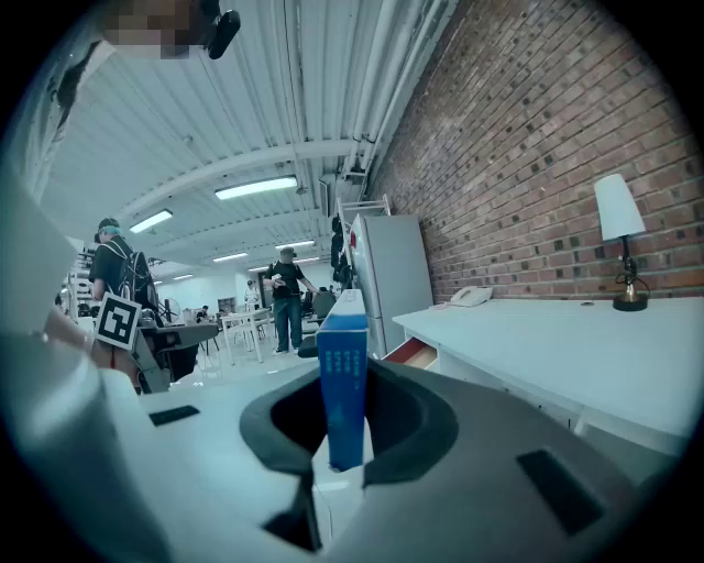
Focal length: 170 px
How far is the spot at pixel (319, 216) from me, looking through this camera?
3.78 meters
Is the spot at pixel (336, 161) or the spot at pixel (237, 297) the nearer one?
the spot at pixel (336, 161)
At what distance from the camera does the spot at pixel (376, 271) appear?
1.27 meters
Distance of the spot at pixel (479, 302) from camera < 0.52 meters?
no
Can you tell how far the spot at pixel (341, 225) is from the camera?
1.83 meters
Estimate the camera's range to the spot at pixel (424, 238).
1.43 meters
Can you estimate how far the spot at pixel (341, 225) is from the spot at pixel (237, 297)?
3.99 meters
